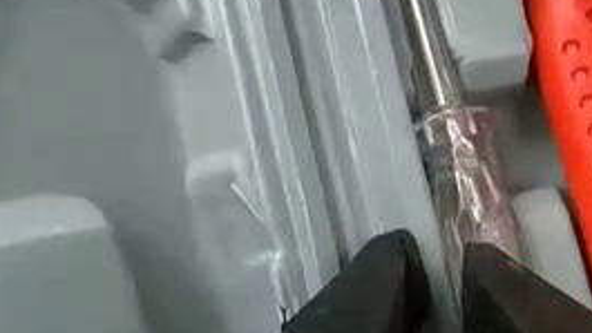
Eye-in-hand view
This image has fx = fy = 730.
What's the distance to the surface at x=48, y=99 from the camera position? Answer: about 11.6 cm
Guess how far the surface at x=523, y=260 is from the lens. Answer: about 11.0 cm
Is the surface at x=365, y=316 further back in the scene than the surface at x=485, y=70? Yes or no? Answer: no
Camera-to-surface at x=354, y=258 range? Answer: about 9.6 cm
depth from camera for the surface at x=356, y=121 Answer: about 10.6 cm
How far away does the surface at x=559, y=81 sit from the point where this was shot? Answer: about 11.3 cm
